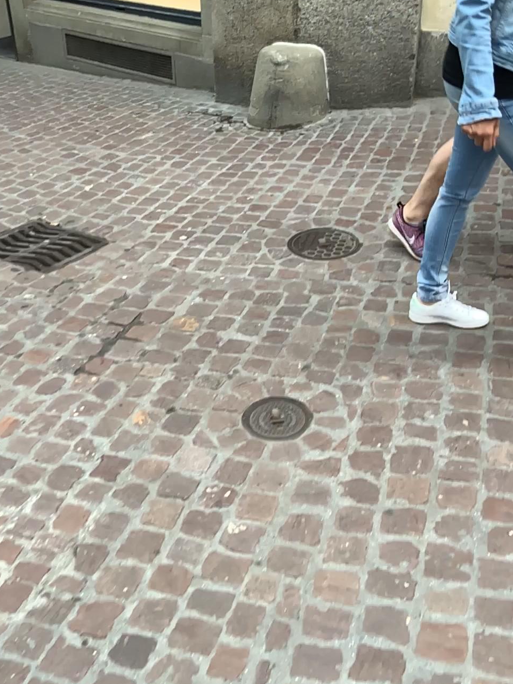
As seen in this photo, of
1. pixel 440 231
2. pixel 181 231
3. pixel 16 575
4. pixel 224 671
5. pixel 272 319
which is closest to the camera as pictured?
pixel 224 671

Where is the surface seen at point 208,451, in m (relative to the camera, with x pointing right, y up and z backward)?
(-0.13, -0.30, -2.38)

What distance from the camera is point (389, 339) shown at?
279 centimetres

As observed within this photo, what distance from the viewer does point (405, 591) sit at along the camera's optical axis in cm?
191

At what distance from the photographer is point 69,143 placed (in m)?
4.81

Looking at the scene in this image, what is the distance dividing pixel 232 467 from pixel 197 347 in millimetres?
635

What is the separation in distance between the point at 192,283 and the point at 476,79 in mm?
1417

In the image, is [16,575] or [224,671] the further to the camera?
[16,575]

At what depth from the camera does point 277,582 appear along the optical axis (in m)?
1.95

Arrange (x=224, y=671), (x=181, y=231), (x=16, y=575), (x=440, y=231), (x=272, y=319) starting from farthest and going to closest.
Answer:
(x=181, y=231) > (x=272, y=319) > (x=440, y=231) > (x=16, y=575) > (x=224, y=671)

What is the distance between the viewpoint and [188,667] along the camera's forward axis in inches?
69.9

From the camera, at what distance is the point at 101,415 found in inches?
101

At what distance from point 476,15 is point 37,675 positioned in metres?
1.83

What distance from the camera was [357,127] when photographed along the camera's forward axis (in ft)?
15.0

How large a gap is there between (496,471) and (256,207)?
1932 mm

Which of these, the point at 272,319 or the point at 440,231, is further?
the point at 272,319

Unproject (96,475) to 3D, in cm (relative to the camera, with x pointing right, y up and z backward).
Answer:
(-43, -36, -232)

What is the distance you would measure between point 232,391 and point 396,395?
0.49 metres

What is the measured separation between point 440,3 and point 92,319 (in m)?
2.86

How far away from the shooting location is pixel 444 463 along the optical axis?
7.44 ft

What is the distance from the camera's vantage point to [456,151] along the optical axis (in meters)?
2.47

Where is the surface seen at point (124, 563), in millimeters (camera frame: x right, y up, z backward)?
(-311, -520, -2032)
